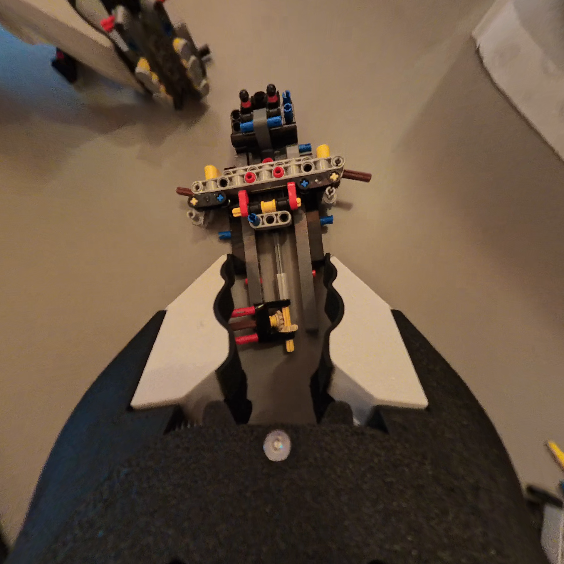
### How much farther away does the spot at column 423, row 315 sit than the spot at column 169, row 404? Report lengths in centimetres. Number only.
8.7

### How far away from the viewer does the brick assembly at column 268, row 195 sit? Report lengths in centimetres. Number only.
14.2

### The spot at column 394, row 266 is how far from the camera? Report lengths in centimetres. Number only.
15.2

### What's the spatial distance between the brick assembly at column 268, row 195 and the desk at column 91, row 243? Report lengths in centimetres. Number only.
12.9

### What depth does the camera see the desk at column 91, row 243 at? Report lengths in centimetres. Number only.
16.5

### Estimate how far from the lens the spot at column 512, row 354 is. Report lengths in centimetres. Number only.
14.4

